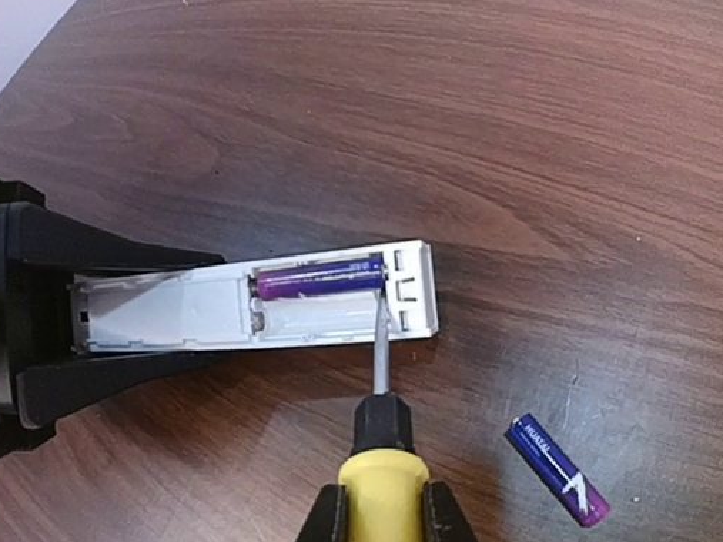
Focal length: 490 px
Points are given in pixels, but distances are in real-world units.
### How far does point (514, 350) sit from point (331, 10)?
approx 235 millimetres

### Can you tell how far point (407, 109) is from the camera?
About 221 millimetres.

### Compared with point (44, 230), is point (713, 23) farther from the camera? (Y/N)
Y

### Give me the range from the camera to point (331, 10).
Depth: 276 millimetres.

